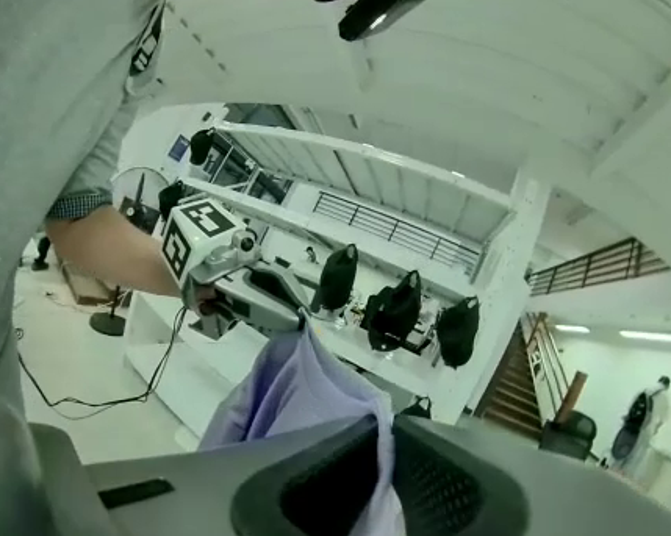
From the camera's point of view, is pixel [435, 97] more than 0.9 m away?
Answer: yes
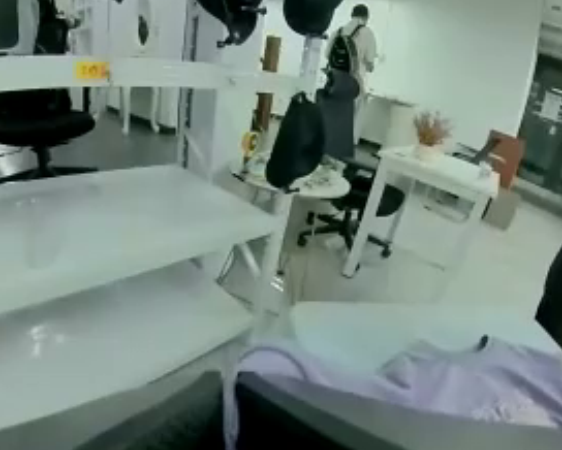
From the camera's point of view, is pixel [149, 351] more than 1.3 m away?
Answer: no
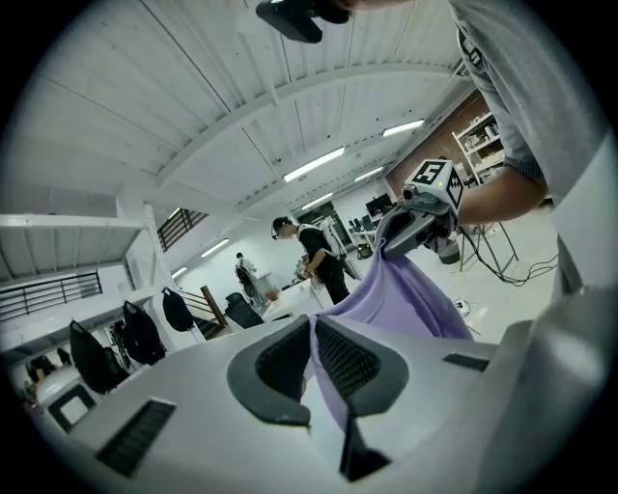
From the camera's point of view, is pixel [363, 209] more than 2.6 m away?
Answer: yes
